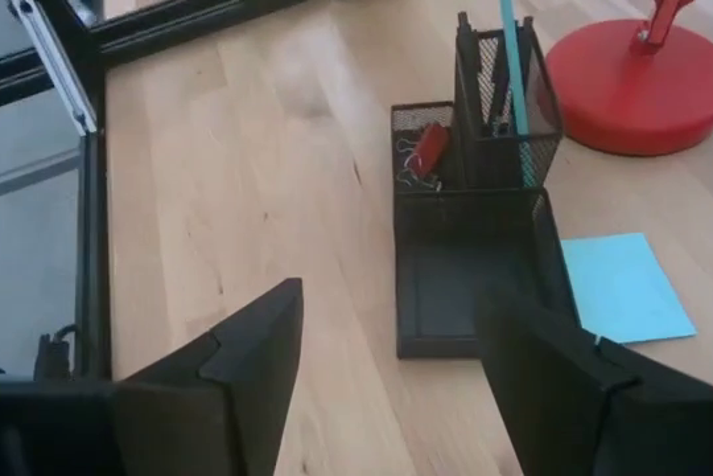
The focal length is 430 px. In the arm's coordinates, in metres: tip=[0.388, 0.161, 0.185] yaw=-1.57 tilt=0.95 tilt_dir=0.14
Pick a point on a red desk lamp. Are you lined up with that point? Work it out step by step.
Red desk lamp: at (645, 86)
Going straight down, the gripper lands at: (425, 433)
Error right in the image ~ 0.203 m
Error up in the image ~ 0.255 m
Image right, in the arm's axes = (cos(yaw), sin(yaw)) = (cos(-1.57), sin(-1.57)) = (0.001, -1.000)
Image up, in the arm's axes = (-sin(yaw), cos(yaw)) = (1.000, 0.001)
Move = error right * image right + error up * image up = 0.203 * (0.001, -1.000) + 0.255 * (1.000, 0.001) = (0.255, -0.203) m
New position = tip + move = (0.388, 0.161) + (0.255, -0.203) = (0.643, -0.042) m
Length of the move = sqrt(0.255**2 + (-0.203)**2) = 0.326 m
Lined up (within 0.02 m)? 0.326 >= 0.02, so no
